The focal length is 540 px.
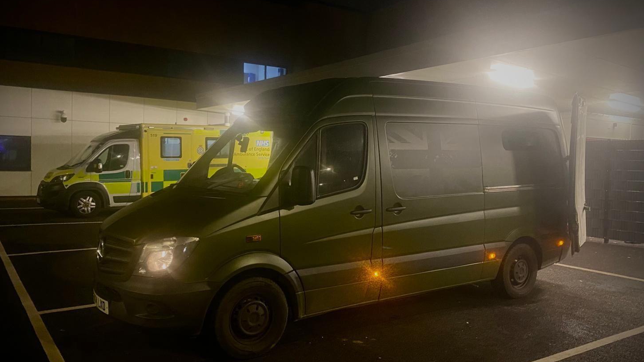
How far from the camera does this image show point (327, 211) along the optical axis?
487 centimetres

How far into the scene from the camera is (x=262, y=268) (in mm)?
4593

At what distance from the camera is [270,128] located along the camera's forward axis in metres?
5.30

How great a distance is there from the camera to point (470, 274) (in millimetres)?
6028

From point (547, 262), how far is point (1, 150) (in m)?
18.0

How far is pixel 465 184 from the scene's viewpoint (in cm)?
596

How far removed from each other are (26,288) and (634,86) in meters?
15.1

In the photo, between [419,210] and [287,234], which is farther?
[419,210]

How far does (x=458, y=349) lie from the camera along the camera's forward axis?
490cm

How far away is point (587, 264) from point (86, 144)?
17124 millimetres

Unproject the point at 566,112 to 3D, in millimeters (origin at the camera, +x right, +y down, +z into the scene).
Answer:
(9618, -2714, 21346)

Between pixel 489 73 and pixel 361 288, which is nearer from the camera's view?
pixel 361 288

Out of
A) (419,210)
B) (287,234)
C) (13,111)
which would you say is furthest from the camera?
(13,111)

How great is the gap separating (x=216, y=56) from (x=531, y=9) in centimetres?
1508

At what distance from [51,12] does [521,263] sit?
17514mm

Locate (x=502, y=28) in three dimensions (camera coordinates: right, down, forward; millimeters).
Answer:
(2919, -2468, 8736)

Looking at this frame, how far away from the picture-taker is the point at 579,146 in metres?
7.01

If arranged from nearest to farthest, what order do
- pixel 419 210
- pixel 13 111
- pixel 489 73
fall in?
pixel 419 210 < pixel 489 73 < pixel 13 111

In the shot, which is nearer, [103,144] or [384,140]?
[384,140]

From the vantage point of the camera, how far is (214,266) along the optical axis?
4.33 metres

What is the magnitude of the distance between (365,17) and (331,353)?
24.9 metres

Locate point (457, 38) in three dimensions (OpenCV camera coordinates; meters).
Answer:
(2.32, -2.43, 9.24)

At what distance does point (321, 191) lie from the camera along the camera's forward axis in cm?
491
